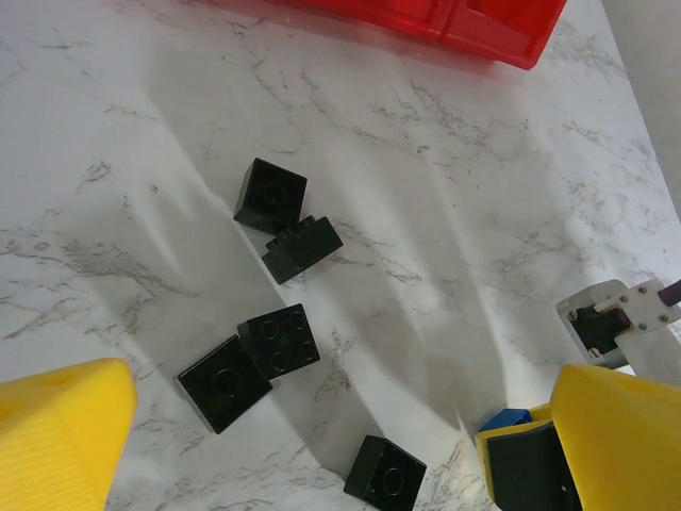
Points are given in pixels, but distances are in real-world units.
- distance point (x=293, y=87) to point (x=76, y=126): 13 cm
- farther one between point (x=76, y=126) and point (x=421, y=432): Point (x=421, y=432)
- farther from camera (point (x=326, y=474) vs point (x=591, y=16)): Point (x=591, y=16)
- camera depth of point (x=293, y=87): 28 cm
